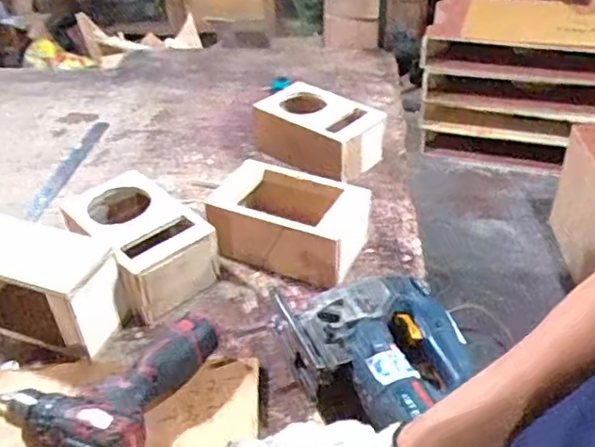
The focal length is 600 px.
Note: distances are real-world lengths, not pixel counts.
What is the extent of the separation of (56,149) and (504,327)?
3.937 feet

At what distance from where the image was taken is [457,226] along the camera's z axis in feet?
6.244

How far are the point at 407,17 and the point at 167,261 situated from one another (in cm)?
208.7

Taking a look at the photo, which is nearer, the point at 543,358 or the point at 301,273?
the point at 543,358

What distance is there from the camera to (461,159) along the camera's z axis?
2.157 m

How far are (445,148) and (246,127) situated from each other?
1245 millimetres

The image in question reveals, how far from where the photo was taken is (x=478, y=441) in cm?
41.6

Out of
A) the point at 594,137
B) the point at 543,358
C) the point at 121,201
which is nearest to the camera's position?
the point at 543,358

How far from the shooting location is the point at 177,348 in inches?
24.91

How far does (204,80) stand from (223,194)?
1.713ft

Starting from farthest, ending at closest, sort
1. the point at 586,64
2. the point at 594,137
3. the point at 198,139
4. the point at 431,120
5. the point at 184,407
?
the point at 431,120 → the point at 586,64 → the point at 594,137 → the point at 198,139 → the point at 184,407

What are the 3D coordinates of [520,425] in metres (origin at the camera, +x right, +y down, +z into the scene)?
(0.148, 0.134, 0.402)

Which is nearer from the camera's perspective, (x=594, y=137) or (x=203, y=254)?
(x=203, y=254)

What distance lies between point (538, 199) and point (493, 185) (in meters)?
0.151

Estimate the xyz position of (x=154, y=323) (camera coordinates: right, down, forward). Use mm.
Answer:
(-179, 125, 747)

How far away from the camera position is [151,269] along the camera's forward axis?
2.313ft

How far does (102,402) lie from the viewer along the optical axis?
1.908 feet

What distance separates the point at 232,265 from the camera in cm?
80.4

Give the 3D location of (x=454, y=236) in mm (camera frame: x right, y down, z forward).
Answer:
(489, 41, 1878)

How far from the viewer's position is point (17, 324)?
744 mm

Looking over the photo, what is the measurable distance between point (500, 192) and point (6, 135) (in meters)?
1.541

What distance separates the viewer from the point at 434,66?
6.790 ft

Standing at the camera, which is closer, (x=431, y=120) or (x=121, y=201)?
(x=121, y=201)
